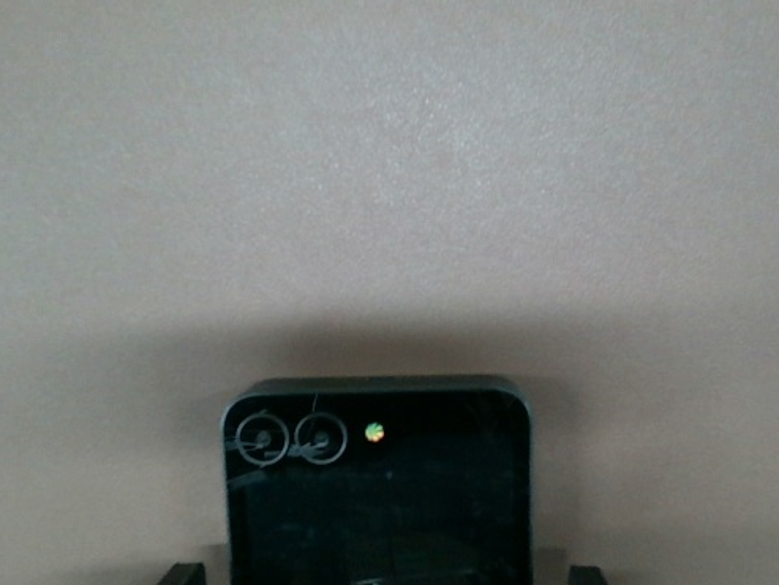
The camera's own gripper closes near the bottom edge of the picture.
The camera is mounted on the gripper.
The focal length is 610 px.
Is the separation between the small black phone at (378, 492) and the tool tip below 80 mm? Yes
